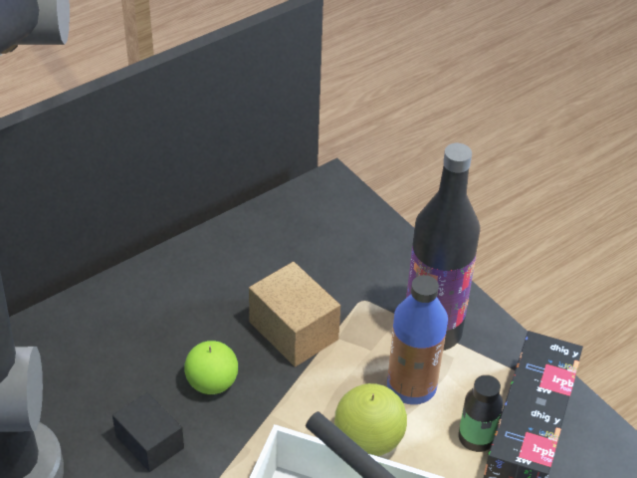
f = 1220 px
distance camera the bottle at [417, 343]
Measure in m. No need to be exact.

1.4 m.

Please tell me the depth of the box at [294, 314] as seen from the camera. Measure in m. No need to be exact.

1.5 m.

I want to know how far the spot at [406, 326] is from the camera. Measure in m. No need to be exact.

1.4 m.

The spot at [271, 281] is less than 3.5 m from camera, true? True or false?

True.

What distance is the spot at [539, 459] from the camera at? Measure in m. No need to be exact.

1.3 m.

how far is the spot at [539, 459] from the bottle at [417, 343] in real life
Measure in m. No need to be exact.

0.2 m.

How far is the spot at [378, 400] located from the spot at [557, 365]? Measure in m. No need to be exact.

0.2 m.

